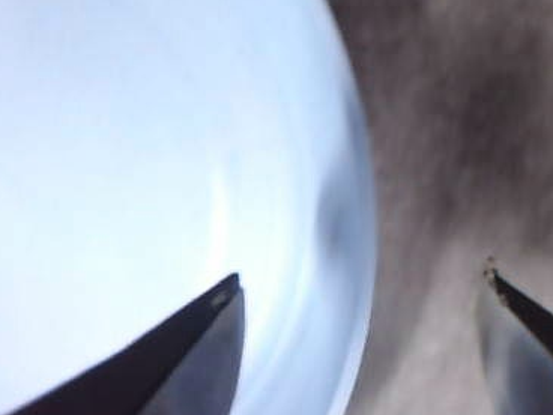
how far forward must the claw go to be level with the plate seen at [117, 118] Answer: 53 mm
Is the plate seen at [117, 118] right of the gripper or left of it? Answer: left
